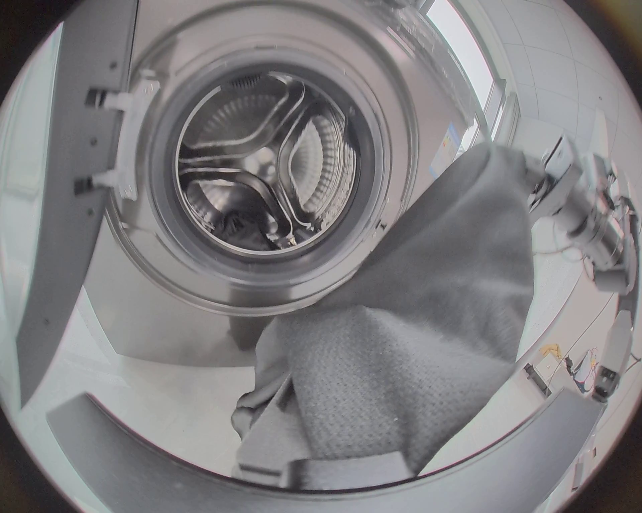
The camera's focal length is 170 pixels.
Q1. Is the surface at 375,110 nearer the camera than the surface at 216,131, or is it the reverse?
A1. The surface at 375,110.

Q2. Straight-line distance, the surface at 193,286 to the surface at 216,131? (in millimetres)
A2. 376 millimeters.

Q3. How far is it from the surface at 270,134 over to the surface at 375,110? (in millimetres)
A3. 296 millimeters.

